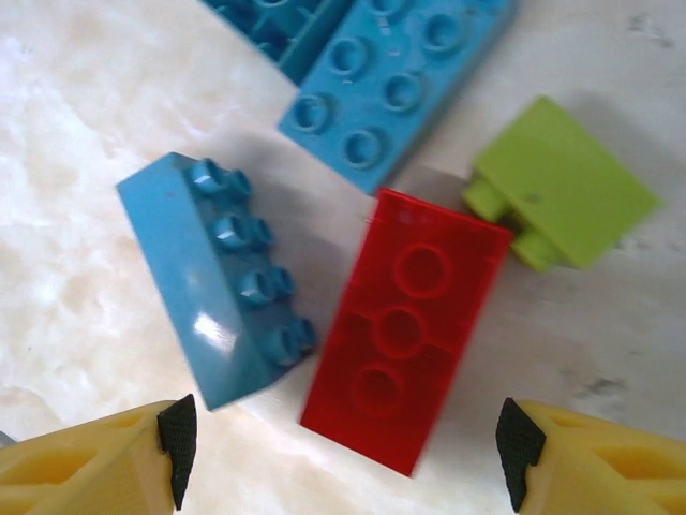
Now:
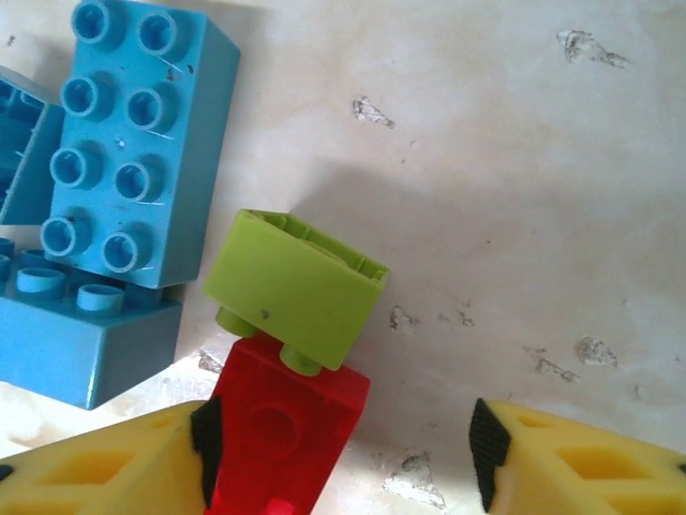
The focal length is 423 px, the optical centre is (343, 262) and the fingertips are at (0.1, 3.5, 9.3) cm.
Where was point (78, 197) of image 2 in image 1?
[331, 86]
